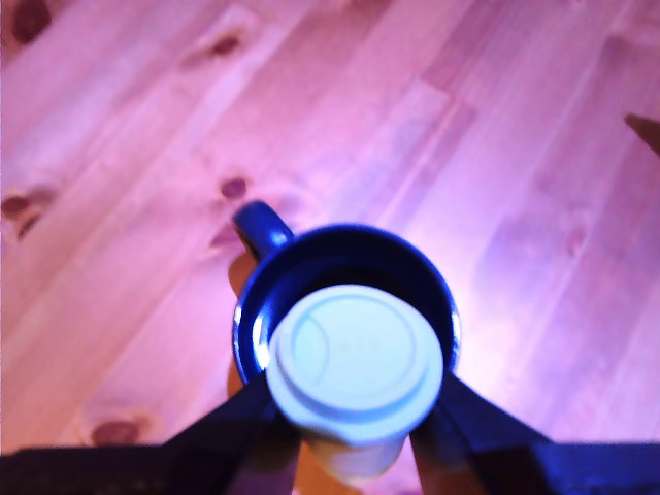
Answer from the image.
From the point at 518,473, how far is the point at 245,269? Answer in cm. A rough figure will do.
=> My estimate is 22 centimetres.
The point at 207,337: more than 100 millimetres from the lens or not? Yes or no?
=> yes
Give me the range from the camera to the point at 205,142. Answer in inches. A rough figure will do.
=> 12 inches or so.
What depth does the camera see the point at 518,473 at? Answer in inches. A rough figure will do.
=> Somewhere near 2 inches.
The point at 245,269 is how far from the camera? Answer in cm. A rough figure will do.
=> Looks like 27 centimetres.
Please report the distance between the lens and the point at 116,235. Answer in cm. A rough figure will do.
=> 28 centimetres, roughly.
